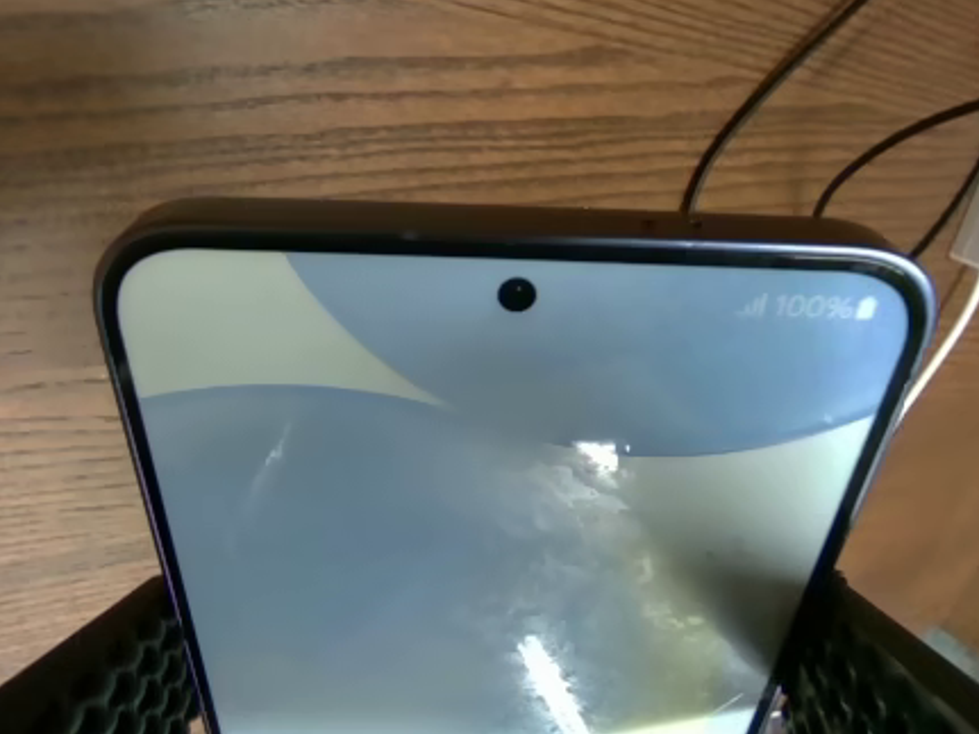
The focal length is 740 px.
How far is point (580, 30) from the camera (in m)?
0.26
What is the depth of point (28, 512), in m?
0.24
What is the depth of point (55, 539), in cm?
24.7
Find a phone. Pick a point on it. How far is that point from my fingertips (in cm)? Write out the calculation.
Where the fingertips would meet: at (464, 620), depth ≈ 9.5 cm
Phone: at (505, 439), depth ≈ 7.0 cm
Forward = object depth - fingertip depth = 7.0 - 9.5 = -2.5 cm
Right of the fingertips ≈ 0.4 cm
Down from the fingertips ≈ -2.6 cm
Distance = sqrt(forward^2 + right^2 + down^2) = sqrt((-2.5)^2 + 0.4^2 + (-2.6)^2) = 3.6 cm
